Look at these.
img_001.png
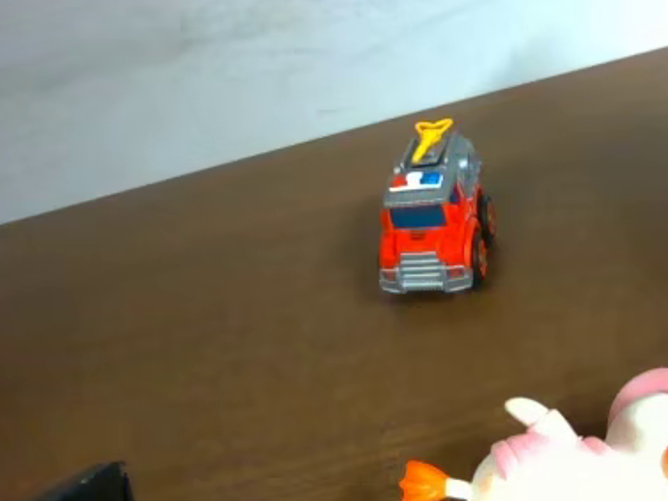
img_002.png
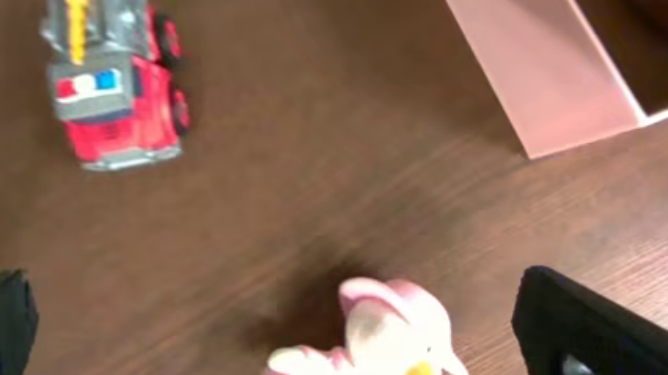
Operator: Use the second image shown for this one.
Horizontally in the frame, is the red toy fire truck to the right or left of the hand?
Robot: left
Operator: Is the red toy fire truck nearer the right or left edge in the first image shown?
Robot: right
